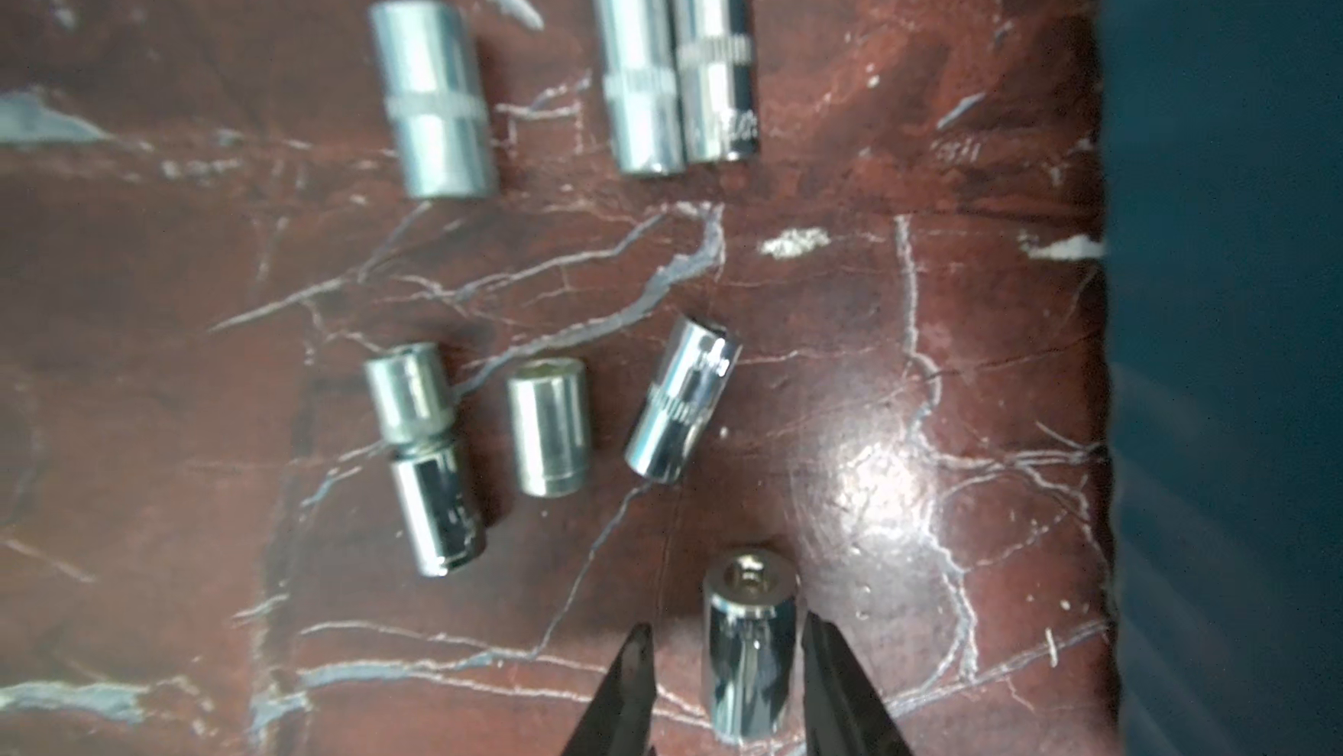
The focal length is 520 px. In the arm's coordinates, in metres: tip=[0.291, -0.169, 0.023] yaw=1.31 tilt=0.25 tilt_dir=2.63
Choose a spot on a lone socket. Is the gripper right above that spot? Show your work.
Lone socket: at (751, 660)
Going straight down, the gripper lands at: (733, 644)
Gap right in the picture: about 0.002 m
Gap up in the picture: about 0.004 m
Picture right, in the arm's axes = (cos(yaw), sin(yaw)) = (cos(1.31), sin(1.31)) = (0.258, 0.966)
Picture up, in the arm's axes = (-sin(yaw), cos(yaw)) = (-0.966, 0.258)
Move = gap right * picture right + gap up * picture up = 0.002 * (0.258, 0.966) + 0.004 * (-0.966, 0.258) = (-0.003, 0.003) m
New position = tip + move = (0.291, -0.169) + (-0.003, 0.003) = (0.288, -0.166) m
Distance to move = sqrt((-0.003)^2 + 0.003^2) = 0.004 m
Lined up (within 0.02 m)? 0.004 < 0.02, so yes
